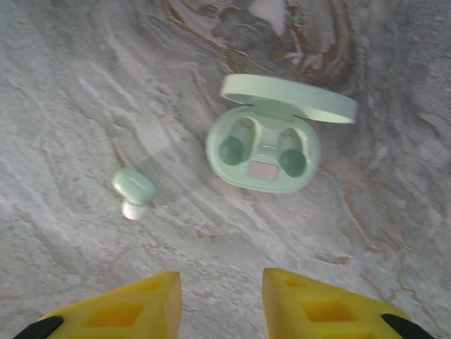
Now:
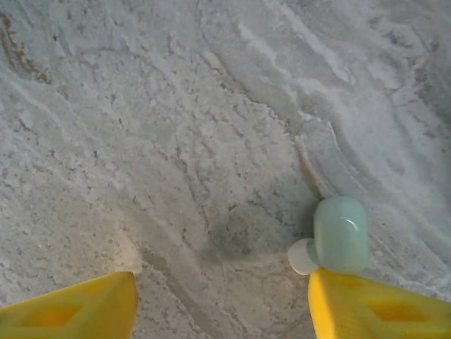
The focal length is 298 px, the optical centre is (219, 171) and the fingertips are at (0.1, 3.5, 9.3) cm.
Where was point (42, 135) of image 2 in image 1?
out of view
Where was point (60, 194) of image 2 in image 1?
out of view
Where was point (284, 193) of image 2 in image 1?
[108, 171]
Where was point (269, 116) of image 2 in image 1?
[96, 126]
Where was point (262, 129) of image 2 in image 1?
[92, 133]
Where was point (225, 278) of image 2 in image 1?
[73, 226]
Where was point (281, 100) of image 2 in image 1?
[103, 118]
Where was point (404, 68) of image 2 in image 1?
[166, 105]
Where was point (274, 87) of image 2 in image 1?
[98, 111]
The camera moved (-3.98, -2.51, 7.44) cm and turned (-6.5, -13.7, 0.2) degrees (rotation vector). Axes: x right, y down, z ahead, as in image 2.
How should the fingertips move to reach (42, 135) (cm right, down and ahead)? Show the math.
Match in image 1: out of view, so can't triangulate
Depth by eye ≈ 9.1 cm
Right of the camera = (x - centre x) * depth / focal length = (42 - 219) * 9.1 / 298 = -5.4 cm
Down from the camera = (y - centre y) * depth / focal length = (135 - 171) * 9.1 / 298 = -1.1 cm
From the fingertips = (right, down, depth) - fingertips = (-5.4, -1.1, 9.1) - (0.1, 3.5, 9.3) = (-5.5, -4.6, -0.2) cm
Between the fingers? no
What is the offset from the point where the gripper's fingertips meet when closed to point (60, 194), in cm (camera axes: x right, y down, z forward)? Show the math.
Match in image 1: out of view, so can't triangulate
Depth by eye ≈ 9.5 cm
Right of the camera = (x - centre x) * depth / focal length = (60 - 219) * 9.5 / 298 = -5.1 cm
Down from the camera = (y - centre y) * depth / focal length = (194 - 171) * 9.5 / 298 = 0.7 cm
From the fingertips = (right, down, depth) - fingertips = (-5.1, 0.7, 9.5) - (0.1, 3.5, 9.3) = (-5.2, -2.8, 0.2) cm
Between the fingers? no
